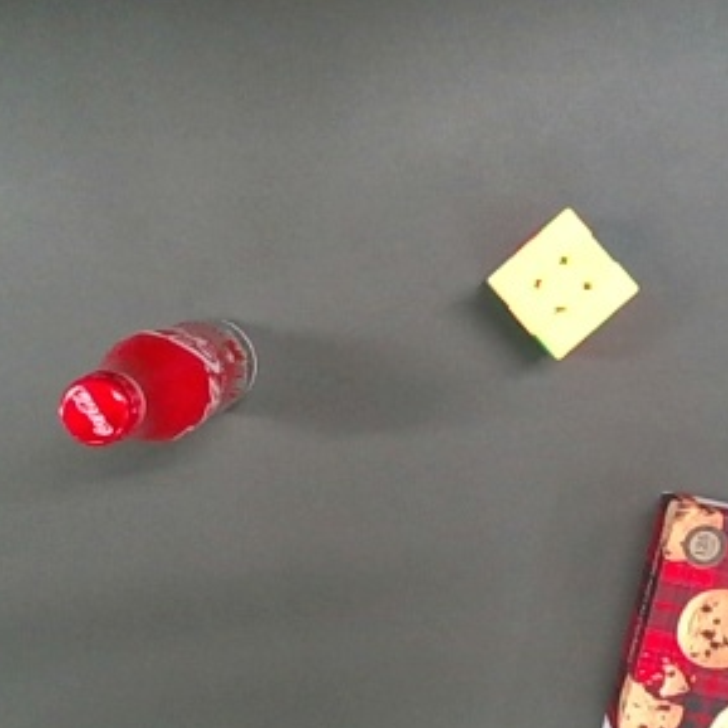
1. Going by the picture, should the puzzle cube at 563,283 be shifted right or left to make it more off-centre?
right
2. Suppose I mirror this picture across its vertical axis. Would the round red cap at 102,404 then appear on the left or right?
right
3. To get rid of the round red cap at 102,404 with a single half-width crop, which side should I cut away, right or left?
left
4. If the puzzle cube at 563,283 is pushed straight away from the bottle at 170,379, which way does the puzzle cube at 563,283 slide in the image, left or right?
right
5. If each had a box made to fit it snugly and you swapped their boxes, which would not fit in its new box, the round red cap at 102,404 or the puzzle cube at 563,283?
the puzzle cube
